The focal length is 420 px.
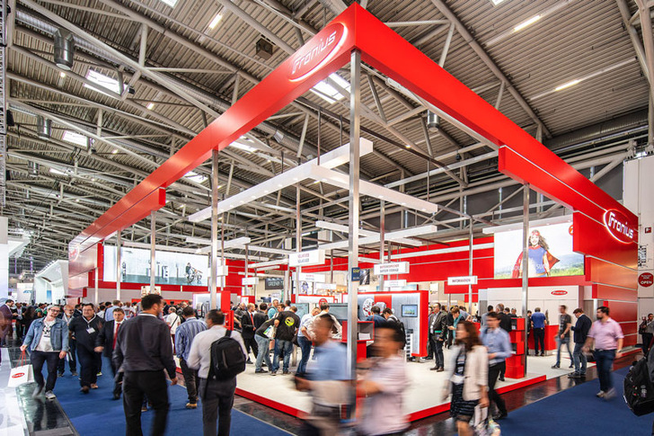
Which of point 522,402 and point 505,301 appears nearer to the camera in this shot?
point 522,402

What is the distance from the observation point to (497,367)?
454 cm

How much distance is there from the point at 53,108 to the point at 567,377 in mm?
13223

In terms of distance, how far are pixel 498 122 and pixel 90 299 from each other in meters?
15.2

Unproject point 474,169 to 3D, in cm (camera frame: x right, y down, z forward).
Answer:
(493, -162, 1412)

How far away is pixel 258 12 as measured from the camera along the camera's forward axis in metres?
7.30

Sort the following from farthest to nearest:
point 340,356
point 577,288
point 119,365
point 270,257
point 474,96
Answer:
1. point 270,257
2. point 577,288
3. point 474,96
4. point 119,365
5. point 340,356

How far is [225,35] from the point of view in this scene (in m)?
7.84

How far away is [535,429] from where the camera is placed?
4613 millimetres

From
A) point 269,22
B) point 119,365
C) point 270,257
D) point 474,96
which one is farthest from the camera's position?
point 270,257

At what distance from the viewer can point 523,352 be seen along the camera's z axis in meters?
7.28

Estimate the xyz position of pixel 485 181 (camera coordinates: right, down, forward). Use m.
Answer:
(5.17, -1.20, 13.80)

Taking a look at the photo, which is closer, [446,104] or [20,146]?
[446,104]

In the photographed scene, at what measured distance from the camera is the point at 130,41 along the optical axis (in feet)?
26.8

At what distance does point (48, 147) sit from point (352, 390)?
47.7ft

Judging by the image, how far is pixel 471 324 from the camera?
3.40 meters

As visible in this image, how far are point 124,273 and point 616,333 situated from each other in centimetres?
2037

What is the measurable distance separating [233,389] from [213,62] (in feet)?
23.6

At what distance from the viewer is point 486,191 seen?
14.7 meters

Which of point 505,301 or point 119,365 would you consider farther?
point 505,301

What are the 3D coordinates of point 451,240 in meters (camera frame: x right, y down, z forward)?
(6.01, 1.08, 20.42)

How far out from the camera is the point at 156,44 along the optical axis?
8.27 m

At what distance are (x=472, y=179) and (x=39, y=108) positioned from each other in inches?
508
